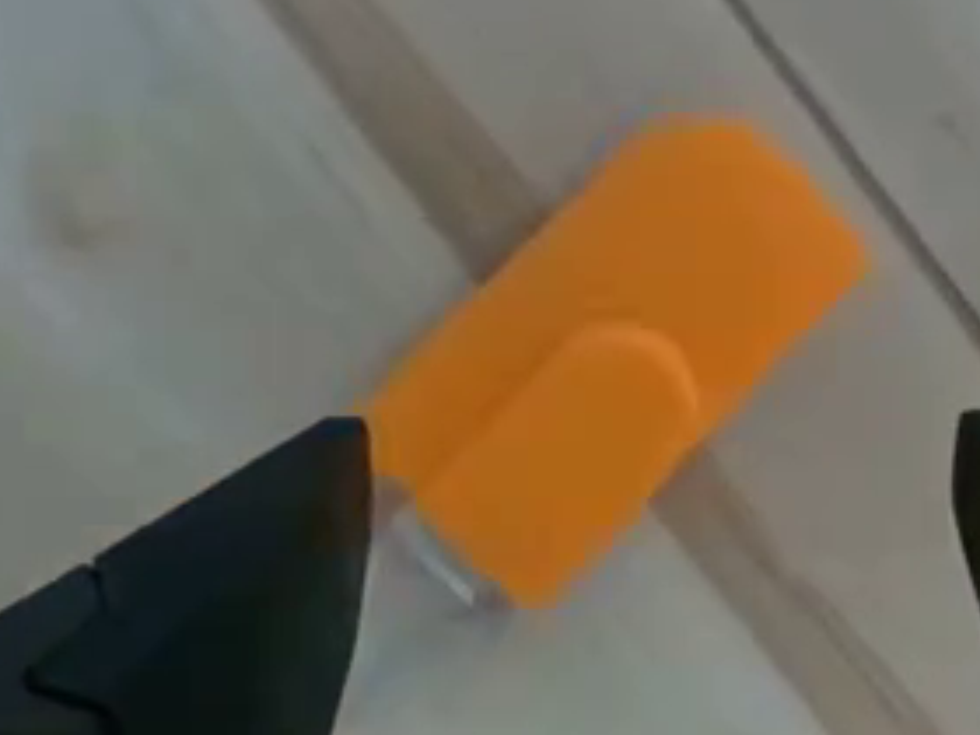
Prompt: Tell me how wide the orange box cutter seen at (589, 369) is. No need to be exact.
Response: 3 cm

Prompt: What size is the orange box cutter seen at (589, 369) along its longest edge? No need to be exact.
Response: 6 cm end to end.

